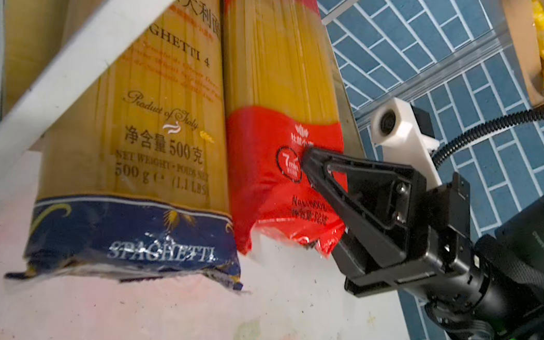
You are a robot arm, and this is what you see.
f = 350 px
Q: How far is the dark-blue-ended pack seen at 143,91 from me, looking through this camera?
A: 16.7 cm
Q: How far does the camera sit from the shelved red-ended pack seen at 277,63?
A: 23.9 cm
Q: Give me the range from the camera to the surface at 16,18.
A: 17.1 cm
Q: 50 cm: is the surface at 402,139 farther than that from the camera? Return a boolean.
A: false
